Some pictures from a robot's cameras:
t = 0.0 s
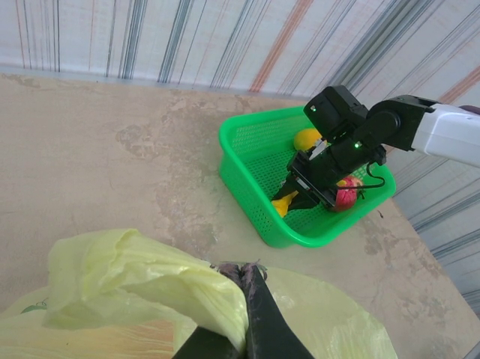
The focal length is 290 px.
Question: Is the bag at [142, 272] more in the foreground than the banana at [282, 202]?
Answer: Yes.

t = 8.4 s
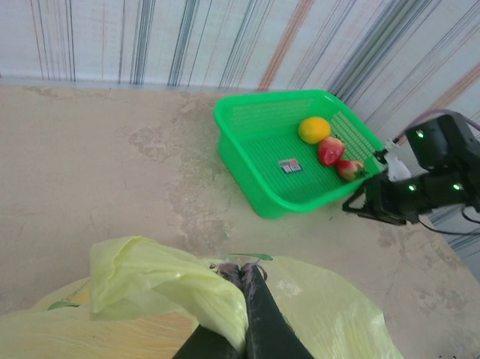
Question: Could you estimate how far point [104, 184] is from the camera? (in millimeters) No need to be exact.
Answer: 461

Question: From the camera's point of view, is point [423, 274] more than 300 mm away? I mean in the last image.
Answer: Yes.

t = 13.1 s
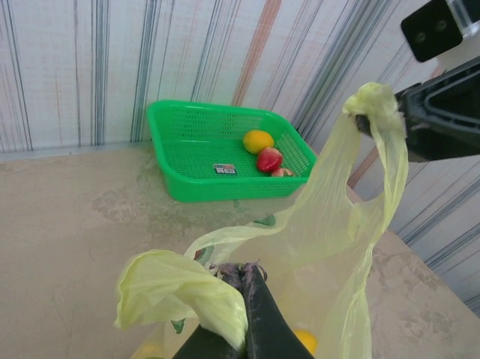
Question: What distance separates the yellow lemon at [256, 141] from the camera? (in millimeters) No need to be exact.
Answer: 755

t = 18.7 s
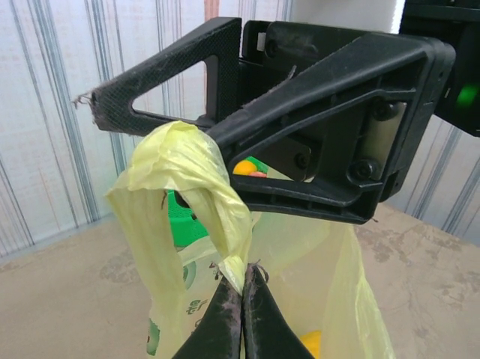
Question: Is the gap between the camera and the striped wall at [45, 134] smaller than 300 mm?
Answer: No.

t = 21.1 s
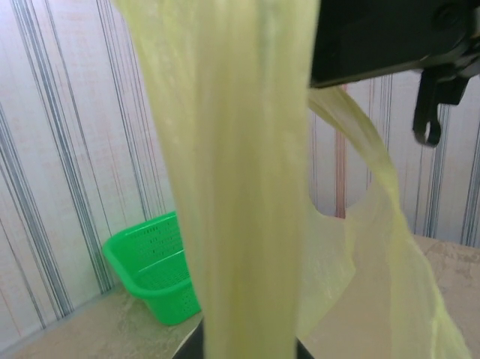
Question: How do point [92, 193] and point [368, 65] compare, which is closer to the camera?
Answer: point [368, 65]

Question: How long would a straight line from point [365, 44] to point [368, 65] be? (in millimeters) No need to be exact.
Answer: 8

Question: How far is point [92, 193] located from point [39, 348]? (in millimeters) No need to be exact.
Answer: 272

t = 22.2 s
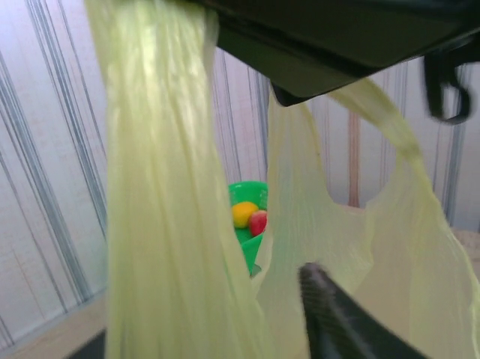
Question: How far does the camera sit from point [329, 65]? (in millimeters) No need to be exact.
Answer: 85

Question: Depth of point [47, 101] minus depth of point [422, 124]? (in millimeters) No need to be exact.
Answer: -159

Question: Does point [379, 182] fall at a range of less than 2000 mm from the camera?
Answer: Yes.

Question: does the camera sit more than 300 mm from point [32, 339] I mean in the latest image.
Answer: Yes.

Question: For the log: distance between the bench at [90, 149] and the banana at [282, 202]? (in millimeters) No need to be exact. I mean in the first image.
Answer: 340

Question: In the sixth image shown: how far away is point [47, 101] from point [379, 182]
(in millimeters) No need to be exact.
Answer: 774

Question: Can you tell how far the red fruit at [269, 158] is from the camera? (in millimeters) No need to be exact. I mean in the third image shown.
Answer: 725

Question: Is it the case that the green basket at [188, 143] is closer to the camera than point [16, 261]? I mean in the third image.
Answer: No.

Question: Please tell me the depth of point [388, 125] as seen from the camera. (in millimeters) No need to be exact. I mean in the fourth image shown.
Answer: 94

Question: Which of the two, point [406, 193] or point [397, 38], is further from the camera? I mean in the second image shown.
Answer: point [397, 38]

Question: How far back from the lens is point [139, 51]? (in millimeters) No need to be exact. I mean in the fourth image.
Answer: 606

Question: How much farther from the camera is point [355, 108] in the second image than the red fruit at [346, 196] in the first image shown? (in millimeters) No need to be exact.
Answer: 357

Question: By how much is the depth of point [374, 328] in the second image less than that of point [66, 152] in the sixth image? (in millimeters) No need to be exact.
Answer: 277

